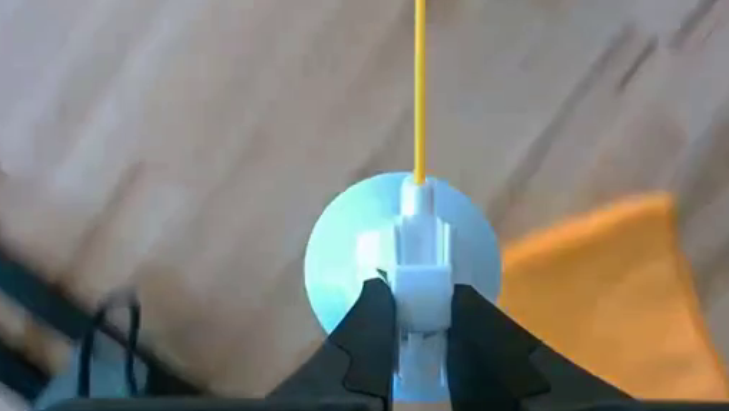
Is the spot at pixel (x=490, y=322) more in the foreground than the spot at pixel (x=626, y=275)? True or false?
True
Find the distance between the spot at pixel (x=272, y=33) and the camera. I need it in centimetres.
Roughly 34.4cm
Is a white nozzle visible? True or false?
True
